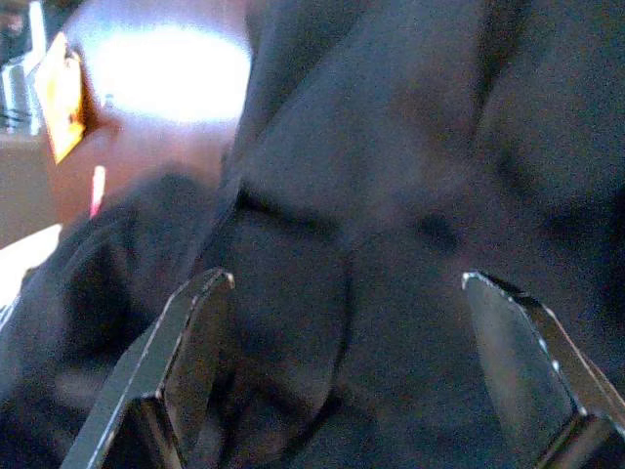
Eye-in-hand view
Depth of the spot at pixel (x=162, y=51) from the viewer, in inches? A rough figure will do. ~14 in
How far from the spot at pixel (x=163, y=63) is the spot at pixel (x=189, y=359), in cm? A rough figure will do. ~34 cm
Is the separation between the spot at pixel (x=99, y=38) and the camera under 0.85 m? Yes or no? yes
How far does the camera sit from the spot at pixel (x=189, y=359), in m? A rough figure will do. ~0.08 m
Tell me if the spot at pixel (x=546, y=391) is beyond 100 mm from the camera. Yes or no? no
